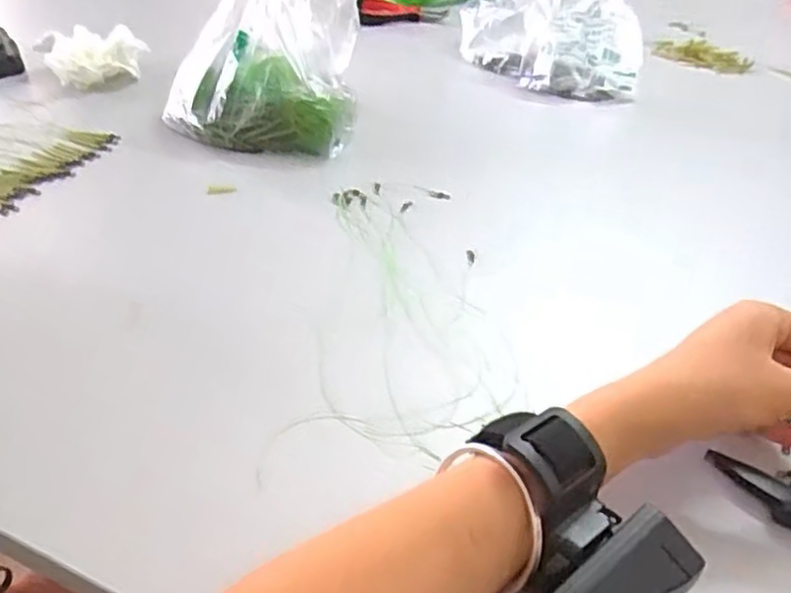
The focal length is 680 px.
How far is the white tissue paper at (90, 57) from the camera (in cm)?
69.2
